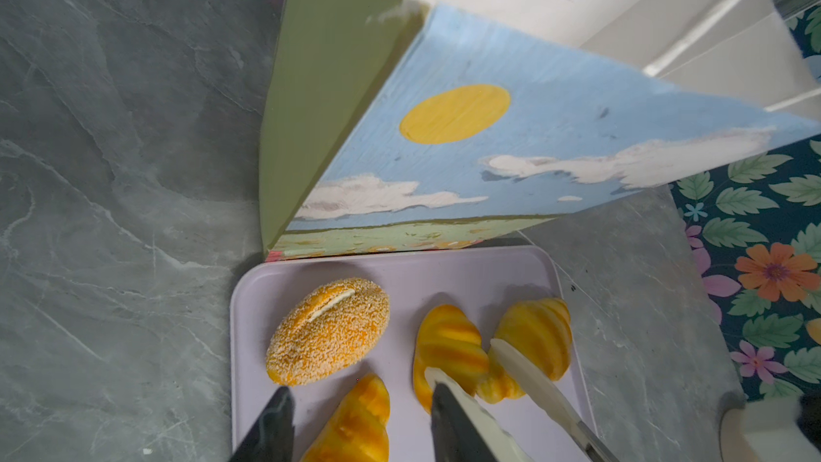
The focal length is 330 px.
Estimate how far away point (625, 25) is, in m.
0.207
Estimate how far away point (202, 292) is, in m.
0.271
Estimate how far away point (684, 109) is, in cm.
10.3
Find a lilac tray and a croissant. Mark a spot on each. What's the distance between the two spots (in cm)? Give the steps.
Lilac tray: at (480, 279), depth ≈ 37.8 cm
Croissant: at (450, 350), depth ≈ 29.5 cm
Difference in the image plane ≈ 7.1 cm
Depth difference = 37.8 - 29.5 = 8.3 cm
Straight-line distance = √(difference in the image plane² + depth difference²) = √(7.1² + 8.3²) = 10.9 cm
